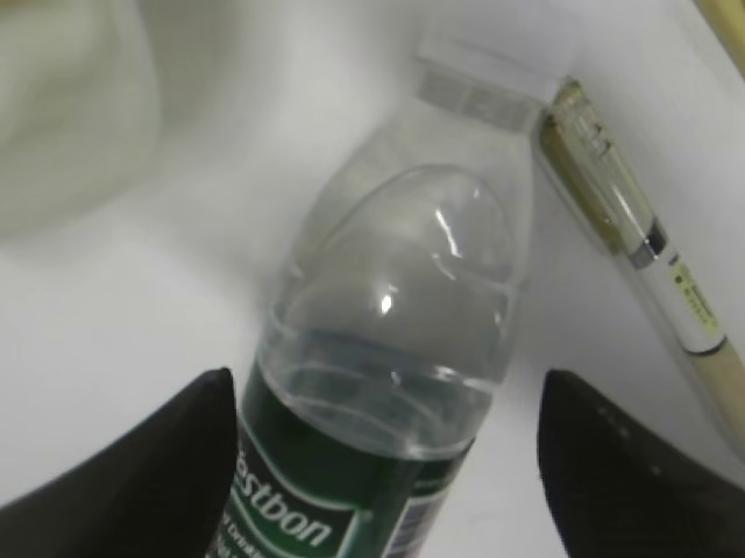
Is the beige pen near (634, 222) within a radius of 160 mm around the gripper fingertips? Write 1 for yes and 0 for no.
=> 1
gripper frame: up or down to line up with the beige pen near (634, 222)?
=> up
